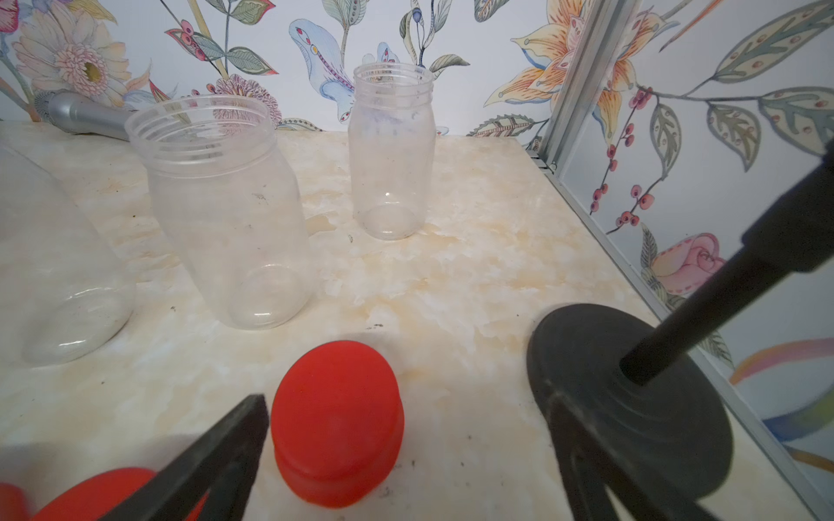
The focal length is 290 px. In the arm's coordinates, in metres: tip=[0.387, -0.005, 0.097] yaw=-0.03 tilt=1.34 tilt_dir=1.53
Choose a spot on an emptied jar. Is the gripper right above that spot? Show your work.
Emptied jar: at (392, 134)
Where the gripper would land: (398, 490)
Error right in the image ≈ -0.015 m
Error up in the image ≈ 0.174 m
Image right, in the arm's axes = (cos(yaw), sin(yaw)) = (cos(-0.03), sin(-0.03)) = (1.000, -0.030)
Image up, in the arm's axes = (-sin(yaw), cos(yaw)) = (0.030, 1.000)
Move = error right * image right + error up * image up = -0.015 * (1.000, -0.030) + 0.174 * (0.030, 1.000) = (-0.010, 0.174) m
Target = tip + move = (0.387, -0.005) + (-0.010, 0.174) = (0.377, 0.169) m
Distance to move = sqrt((-0.010)^2 + 0.174^2) = 0.174 m
Lined up (within 0.02 m)? 0.174 >= 0.02, so no
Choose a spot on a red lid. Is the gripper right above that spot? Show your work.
Red lid: at (337, 406)
Where the gripper would land: (398, 490)
Error right in the image ≈ -0.034 m
Error up in the image ≈ 0.026 m
Image right, in the arm's axes = (cos(yaw), sin(yaw)) = (cos(-0.03), sin(-0.03)) = (1.000, -0.030)
Image up, in the arm's axes = (-sin(yaw), cos(yaw)) = (0.030, 1.000)
Move = error right * image right + error up * image up = -0.034 * (1.000, -0.030) + 0.026 * (0.030, 1.000) = (-0.033, 0.027) m
Target = tip + move = (0.387, -0.005) + (-0.033, 0.027) = (0.354, 0.022) m
Distance to move = sqrt((-0.033)^2 + 0.027^2) = 0.043 m
Lined up (within 0.02 m)? 0.043 >= 0.02, so no
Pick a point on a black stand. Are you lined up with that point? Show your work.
Black stand: at (627, 398)
Where the gripper would land: (398, 490)
Error right in the image ≈ 0.136 m
Error up in the image ≈ 0.042 m
Image right, in the arm's axes = (cos(yaw), sin(yaw)) = (cos(-0.03), sin(-0.03)) = (1.000, -0.030)
Image up, in the arm's axes = (-sin(yaw), cos(yaw)) = (0.030, 1.000)
Move = error right * image right + error up * image up = 0.136 * (1.000, -0.030) + 0.042 * (0.030, 1.000) = (0.137, 0.038) m
Target = tip + move = (0.387, -0.005) + (0.137, 0.038) = (0.524, 0.033) m
Distance to move = sqrt(0.137^2 + 0.038^2) = 0.142 m
Lined up (within 0.02 m)? 0.142 >= 0.02, so no
